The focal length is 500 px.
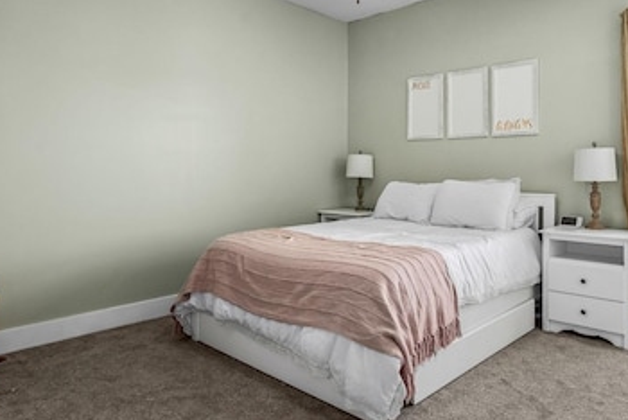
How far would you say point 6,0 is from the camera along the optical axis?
10.6 feet

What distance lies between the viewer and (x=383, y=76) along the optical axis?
4923mm

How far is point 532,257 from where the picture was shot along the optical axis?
3.38m

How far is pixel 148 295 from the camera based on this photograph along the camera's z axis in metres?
4.00

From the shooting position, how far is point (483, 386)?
8.54 feet

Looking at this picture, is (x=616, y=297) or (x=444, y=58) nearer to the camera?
(x=616, y=297)

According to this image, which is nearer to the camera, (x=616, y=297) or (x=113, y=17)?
(x=616, y=297)

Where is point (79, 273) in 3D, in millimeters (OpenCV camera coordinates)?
(-1536, 414, 3645)

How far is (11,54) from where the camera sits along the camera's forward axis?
3.28 metres

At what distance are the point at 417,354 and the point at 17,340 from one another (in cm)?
251

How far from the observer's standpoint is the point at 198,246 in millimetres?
4219

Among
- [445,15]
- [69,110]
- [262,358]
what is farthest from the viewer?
[445,15]

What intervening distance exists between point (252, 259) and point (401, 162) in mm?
2401

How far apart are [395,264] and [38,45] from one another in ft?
8.75

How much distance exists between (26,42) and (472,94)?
129 inches

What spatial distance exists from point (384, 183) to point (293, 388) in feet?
8.92

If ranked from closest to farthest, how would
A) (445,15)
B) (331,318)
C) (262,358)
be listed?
1. (331,318)
2. (262,358)
3. (445,15)

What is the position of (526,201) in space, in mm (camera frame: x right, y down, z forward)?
(1667, -63, 3726)

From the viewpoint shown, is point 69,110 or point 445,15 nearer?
point 69,110

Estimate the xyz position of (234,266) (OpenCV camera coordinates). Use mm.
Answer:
(-437, 318, 3008)

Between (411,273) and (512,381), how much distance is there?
878 millimetres

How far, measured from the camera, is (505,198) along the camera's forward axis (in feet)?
11.4

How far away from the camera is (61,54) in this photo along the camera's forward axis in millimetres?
3468
